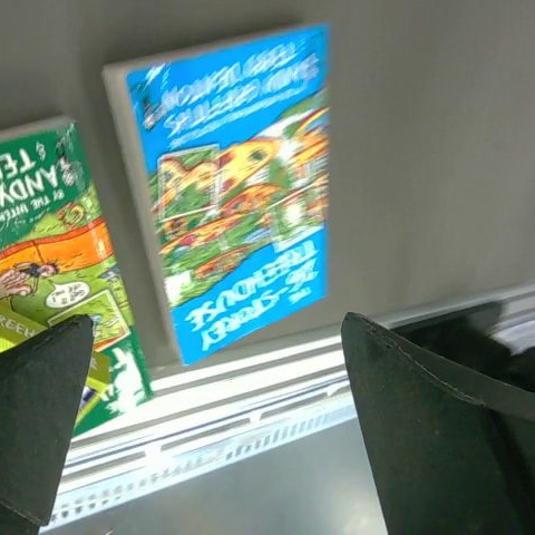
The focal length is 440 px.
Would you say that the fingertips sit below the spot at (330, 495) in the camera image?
No.
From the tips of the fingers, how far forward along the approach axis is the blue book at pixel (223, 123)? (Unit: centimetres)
It's 13.4 cm.
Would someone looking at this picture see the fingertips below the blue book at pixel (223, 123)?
Yes.
